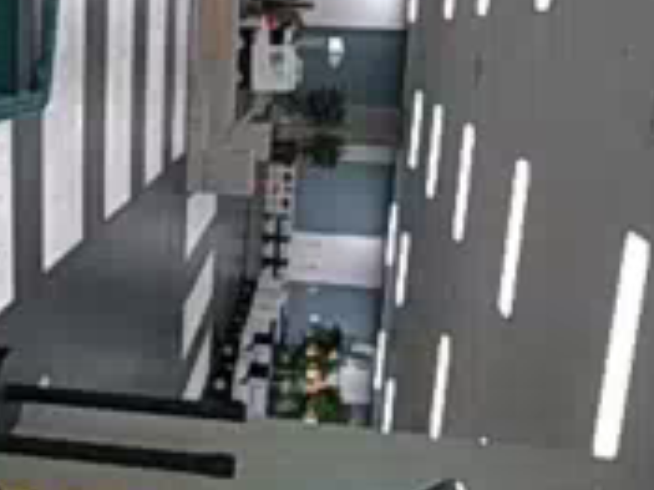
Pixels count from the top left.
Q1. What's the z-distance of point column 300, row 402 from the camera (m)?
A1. 10.807 m

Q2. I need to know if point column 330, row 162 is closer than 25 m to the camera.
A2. yep

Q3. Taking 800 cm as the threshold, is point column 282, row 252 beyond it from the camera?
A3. yep

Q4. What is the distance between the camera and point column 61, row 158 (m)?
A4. 3.281 m

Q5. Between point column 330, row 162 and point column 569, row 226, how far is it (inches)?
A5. 298.9 in

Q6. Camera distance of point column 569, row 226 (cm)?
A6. 536.3 cm

